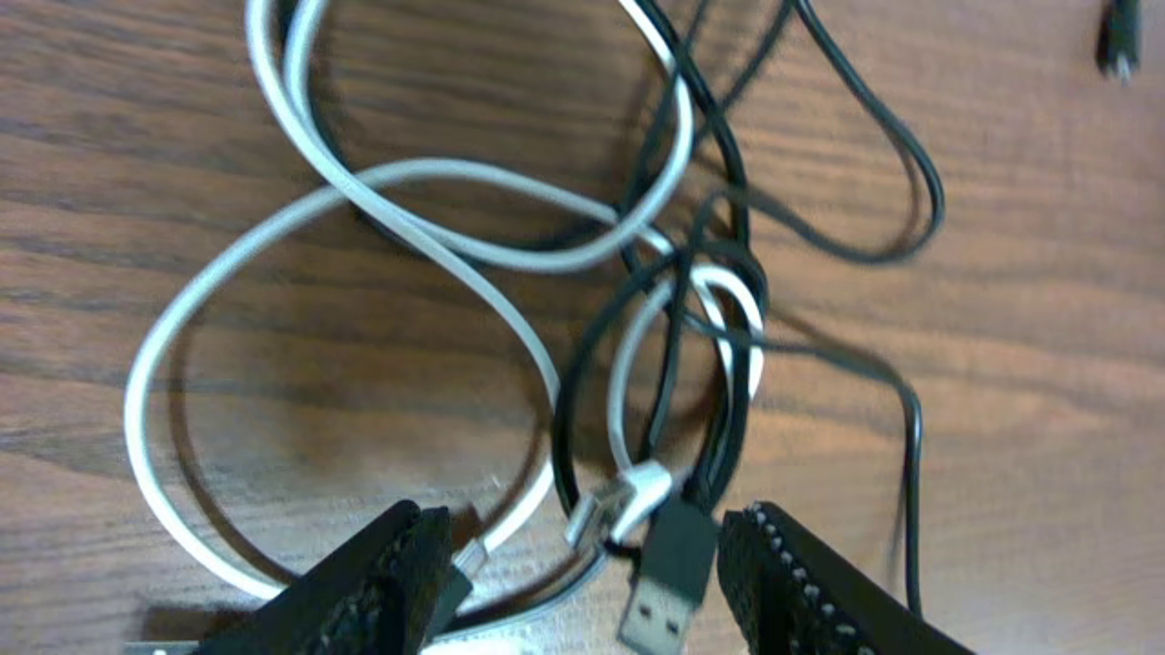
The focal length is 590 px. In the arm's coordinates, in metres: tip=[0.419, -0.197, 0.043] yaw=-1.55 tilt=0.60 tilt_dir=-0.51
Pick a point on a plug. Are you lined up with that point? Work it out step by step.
Plug: at (668, 584)
Where the gripper would land, going straight down: (513, 477)
Error right in the picture ≈ 0.025 m
Error up in the picture ≈ -0.017 m
Picture right, in the arm's axes = (cos(yaw), sin(yaw)) = (cos(-1.55), sin(-1.55)) = (0.021, -1.000)
Picture up, in the arm's axes = (-sin(yaw), cos(yaw)) = (1.000, 0.021)
Move = error right · picture right + error up · picture up = 0.025 · (0.021, -1.000) + (-0.017) · (1.000, 0.021) = (-0.016, -0.025) m
Target = tip + move = (0.419, -0.197) + (-0.016, -0.025) = (0.403, -0.222) m
Distance to move = √((-0.016)² + (-0.025)²) = 0.030 m
Lined up (within 0.02 m)? 0.030 ≥ 0.02, so no
